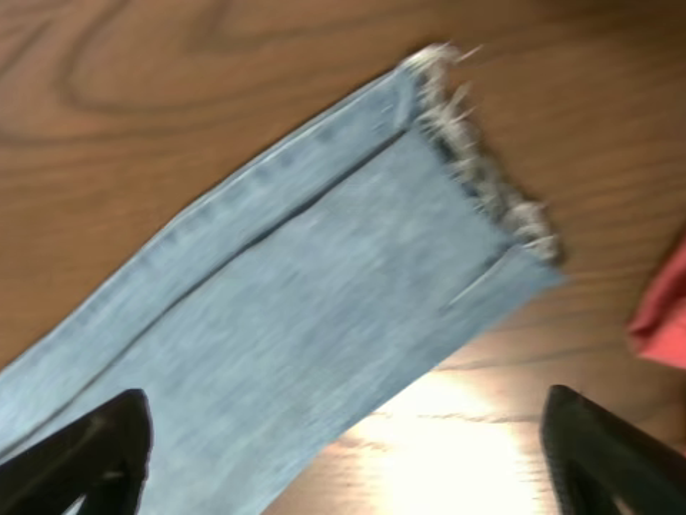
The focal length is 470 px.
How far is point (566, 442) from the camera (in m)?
0.086
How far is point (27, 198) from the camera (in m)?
0.315
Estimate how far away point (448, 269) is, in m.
0.232
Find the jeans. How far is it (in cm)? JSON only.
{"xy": [365, 248], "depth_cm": 24.4}
